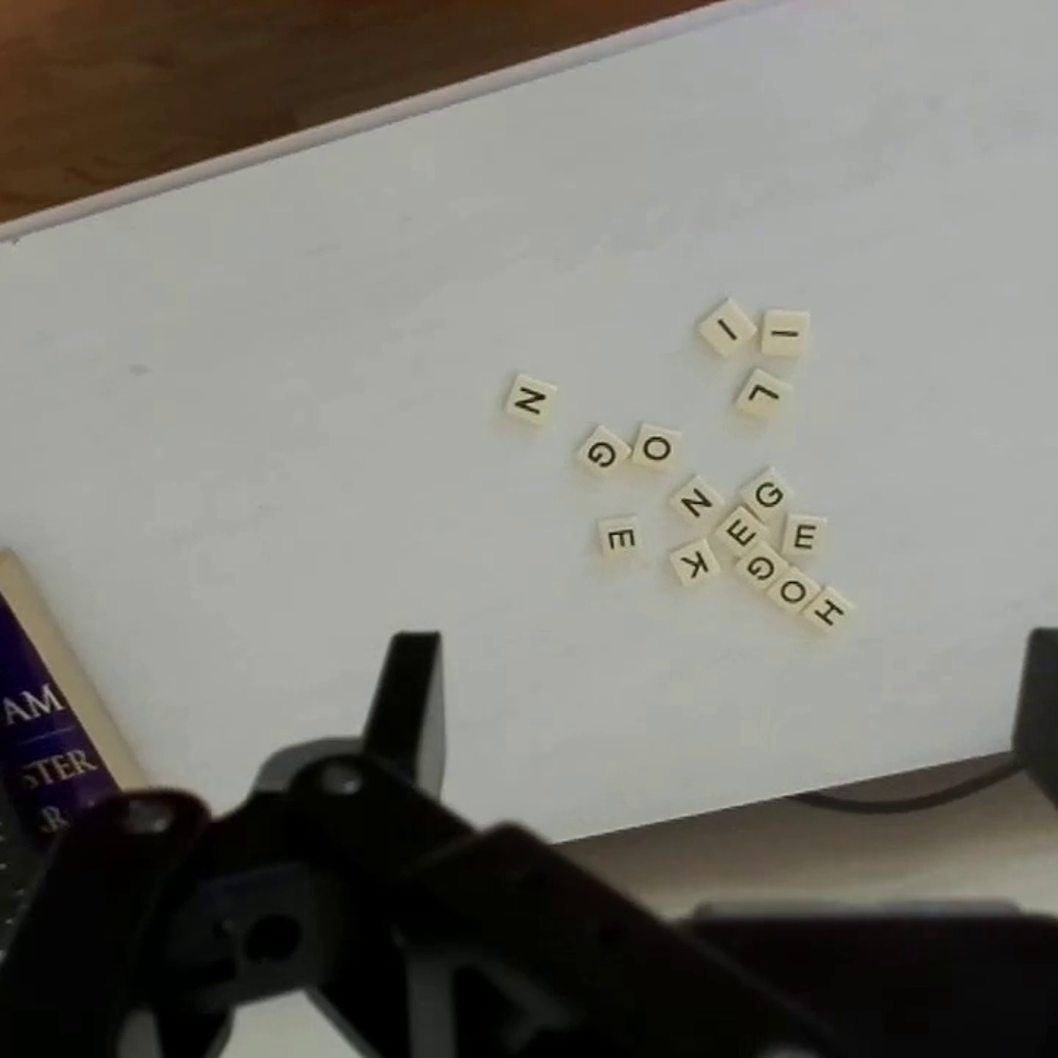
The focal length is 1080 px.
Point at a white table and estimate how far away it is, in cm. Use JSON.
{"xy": [294, 443], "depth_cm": 47.9}
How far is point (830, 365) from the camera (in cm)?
45.5
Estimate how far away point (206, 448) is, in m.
0.481
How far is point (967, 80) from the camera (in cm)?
41.1
